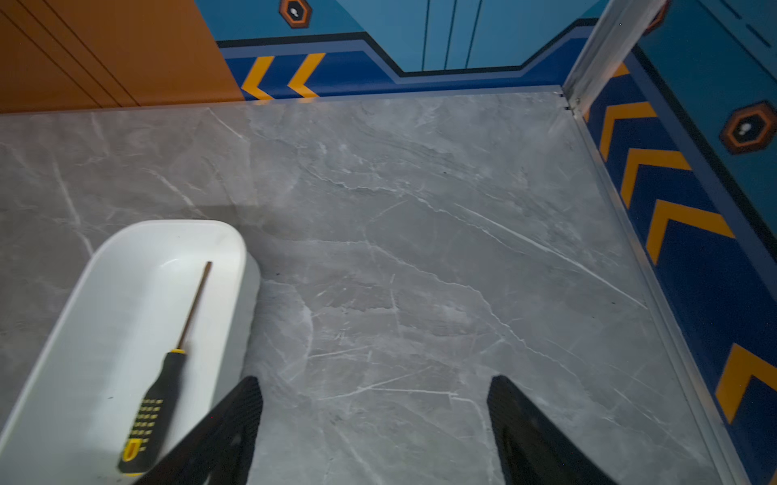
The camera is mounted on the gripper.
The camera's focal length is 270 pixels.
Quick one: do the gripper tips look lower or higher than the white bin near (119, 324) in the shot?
Lower
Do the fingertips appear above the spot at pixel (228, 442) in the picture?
Yes
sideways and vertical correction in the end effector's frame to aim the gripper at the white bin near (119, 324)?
Left by 283 mm / down by 127 mm
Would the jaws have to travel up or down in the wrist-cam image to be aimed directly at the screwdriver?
Down
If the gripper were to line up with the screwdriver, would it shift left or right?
Left
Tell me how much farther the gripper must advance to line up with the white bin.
Roughly 166 mm
